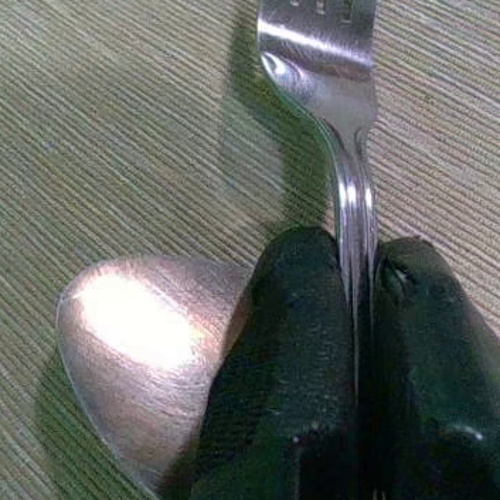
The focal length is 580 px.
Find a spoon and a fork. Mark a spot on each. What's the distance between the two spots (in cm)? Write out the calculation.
Spoon: at (139, 359), depth ~ 9.4 cm
Fork: at (330, 40), depth ~ 12.0 cm
Difference in the image plane ~ 6.8 cm
Depth difference = 12.0 - 9.4 = 2.6 cm
Total distance = sqrt(difference in the image plane**2 + depth difference**2) = sqrt(6.8**2 + 2.6**2) = 7.3 cm
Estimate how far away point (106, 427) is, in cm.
9.1
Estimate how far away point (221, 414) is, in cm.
6.2
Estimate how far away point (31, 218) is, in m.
0.128
